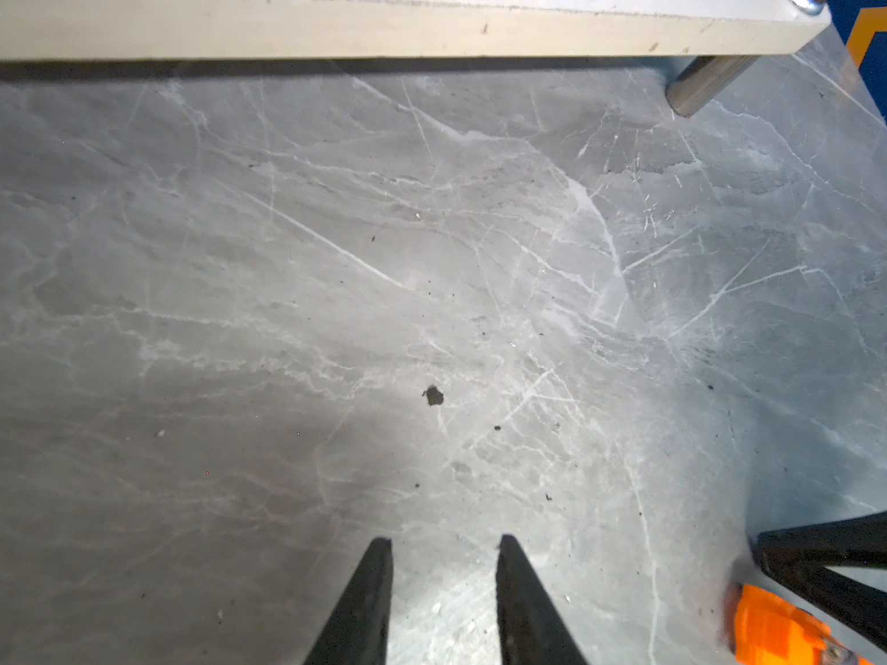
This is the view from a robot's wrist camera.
Say the move that gets the fingers lined up with the orange tank. Answer in cm.

13.6 to the right, then 8.2 down

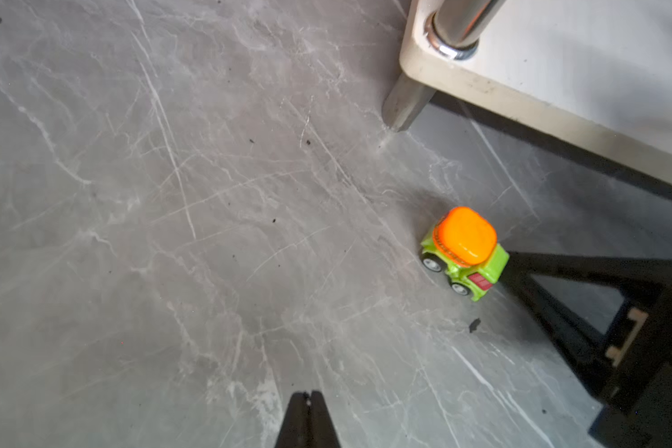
Say the move that gets the fingers lined up with the green-and-orange toy car. Answer in cm.

8.6 to the right, then 0.7 up

